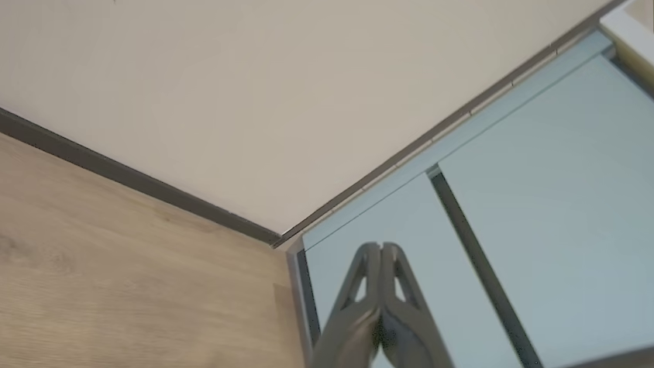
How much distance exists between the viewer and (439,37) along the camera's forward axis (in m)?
0.682

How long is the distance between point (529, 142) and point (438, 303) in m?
0.347

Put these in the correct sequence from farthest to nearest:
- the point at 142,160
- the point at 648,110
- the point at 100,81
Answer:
the point at 142,160 → the point at 100,81 → the point at 648,110

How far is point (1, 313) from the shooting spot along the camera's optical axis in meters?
0.551

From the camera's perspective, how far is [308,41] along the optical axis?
670 millimetres

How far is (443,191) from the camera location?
30.20 inches

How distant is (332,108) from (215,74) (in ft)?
0.719

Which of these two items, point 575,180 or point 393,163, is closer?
point 575,180

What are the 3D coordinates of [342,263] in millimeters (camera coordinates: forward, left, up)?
(893, -36, -190)

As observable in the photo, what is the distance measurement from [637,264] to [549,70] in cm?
41.1

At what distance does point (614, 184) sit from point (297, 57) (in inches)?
22.39

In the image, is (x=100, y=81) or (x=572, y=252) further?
(x=100, y=81)

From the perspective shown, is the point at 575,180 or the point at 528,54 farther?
the point at 528,54

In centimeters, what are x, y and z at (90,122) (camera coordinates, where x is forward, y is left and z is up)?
(73.4, 41.7, 10.9)

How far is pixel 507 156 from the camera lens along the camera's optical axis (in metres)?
0.694

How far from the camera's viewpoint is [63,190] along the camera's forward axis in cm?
74.4

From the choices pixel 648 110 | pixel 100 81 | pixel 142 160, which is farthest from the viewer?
pixel 142 160

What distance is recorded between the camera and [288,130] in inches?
31.46

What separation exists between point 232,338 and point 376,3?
0.688 meters

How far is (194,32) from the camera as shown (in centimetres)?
63.6

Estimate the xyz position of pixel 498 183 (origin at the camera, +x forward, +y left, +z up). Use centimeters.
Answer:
(68.3, -32.5, 0.1)

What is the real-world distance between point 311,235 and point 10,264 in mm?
585

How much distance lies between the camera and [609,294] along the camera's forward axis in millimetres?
485
